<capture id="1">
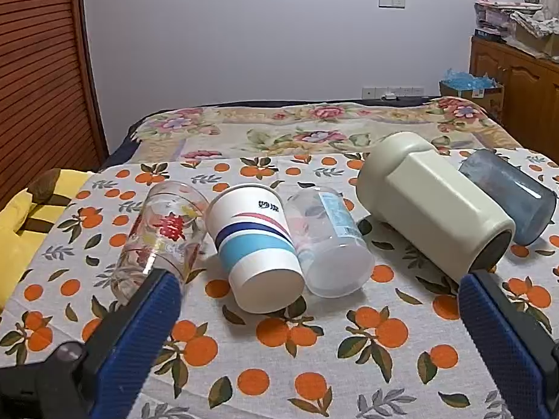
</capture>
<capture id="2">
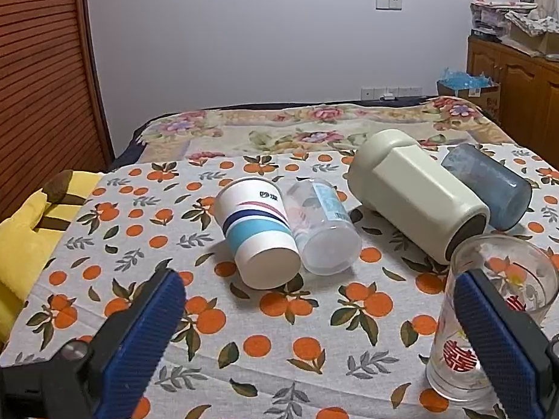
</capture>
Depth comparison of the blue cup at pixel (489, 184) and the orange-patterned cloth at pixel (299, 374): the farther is the blue cup.
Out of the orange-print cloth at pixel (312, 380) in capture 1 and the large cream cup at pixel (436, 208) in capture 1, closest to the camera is the orange-print cloth.
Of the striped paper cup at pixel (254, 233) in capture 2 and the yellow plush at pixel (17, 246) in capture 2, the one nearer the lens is the striped paper cup.
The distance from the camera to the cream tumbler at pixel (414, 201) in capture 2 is 32.0 cm.
